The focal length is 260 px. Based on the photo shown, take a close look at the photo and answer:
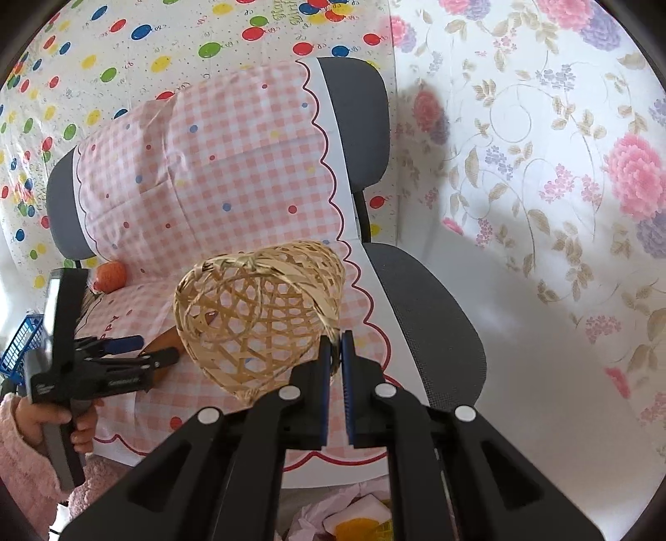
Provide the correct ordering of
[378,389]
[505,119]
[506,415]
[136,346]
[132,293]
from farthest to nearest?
[506,415] → [132,293] → [505,119] → [136,346] → [378,389]

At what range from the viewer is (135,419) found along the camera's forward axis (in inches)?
7.25

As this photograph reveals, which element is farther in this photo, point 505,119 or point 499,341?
point 499,341

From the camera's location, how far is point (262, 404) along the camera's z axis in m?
0.070

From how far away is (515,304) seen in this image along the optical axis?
1.335 feet

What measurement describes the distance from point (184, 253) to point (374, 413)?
0.489 m

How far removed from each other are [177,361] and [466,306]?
0.605 m

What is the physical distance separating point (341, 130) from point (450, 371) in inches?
14.90

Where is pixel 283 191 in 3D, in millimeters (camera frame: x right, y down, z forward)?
(-83, -152, 413)

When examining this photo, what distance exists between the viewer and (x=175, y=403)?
20.4 cm

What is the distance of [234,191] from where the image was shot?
15.69 inches

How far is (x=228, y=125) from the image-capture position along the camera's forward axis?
34.7cm

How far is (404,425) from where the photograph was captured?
0.061 m

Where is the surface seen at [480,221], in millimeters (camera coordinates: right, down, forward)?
(306, -122, 454)

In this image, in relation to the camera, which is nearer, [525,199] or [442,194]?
[525,199]

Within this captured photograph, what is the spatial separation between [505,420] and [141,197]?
3.042 ft

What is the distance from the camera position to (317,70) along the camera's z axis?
1.084 feet
